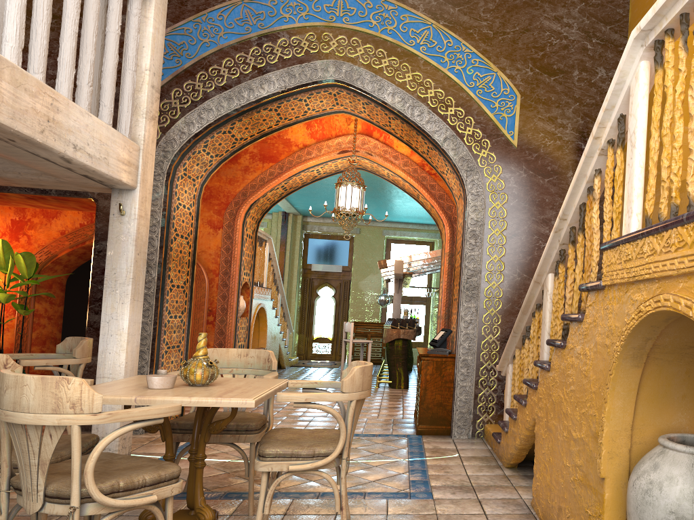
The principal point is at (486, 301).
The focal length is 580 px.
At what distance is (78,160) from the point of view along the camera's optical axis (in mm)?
3991

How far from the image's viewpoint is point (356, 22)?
724 centimetres

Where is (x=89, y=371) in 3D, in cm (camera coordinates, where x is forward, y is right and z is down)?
(673, -461, 82)

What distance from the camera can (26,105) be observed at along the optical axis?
11.2ft

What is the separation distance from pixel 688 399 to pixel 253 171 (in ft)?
29.9

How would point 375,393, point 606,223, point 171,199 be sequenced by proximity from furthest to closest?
point 375,393 → point 171,199 → point 606,223

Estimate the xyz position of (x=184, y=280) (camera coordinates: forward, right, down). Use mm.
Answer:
(7612, -3981, -273)

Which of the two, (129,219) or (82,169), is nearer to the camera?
(82,169)

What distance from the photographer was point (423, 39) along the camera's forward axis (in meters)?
7.36

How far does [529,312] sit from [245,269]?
7.02m

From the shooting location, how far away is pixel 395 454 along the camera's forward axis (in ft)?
20.5

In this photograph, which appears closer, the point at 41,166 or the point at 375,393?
the point at 41,166

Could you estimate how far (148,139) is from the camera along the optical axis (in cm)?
496

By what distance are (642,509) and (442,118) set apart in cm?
586

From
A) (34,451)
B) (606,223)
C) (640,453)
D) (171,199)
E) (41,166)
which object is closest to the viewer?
(34,451)

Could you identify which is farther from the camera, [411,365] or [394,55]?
[411,365]

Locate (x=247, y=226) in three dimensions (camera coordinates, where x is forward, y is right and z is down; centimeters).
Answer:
(1041, -434, -135)

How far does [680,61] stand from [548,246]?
2.06 meters

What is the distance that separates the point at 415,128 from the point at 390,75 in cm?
72

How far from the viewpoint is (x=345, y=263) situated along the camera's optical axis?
18.1 meters

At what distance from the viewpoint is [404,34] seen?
24.1ft

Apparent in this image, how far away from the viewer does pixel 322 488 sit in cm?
494

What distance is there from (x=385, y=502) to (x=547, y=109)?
5328mm
